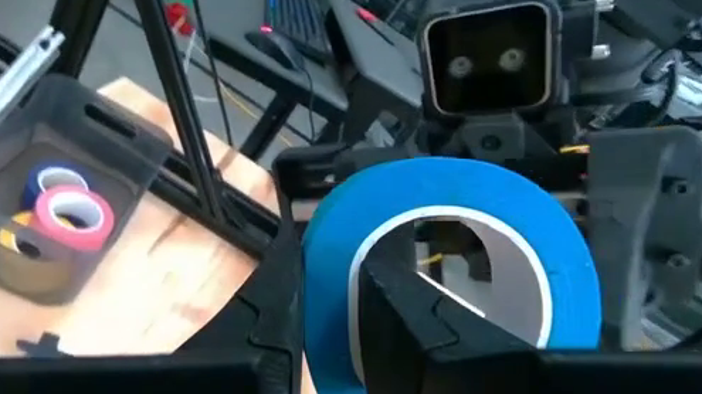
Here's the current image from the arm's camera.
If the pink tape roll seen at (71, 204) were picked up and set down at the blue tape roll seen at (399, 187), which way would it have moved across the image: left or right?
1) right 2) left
1
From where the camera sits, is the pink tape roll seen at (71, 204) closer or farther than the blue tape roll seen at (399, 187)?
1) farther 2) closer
1
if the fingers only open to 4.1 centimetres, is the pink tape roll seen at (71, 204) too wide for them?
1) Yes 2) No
1
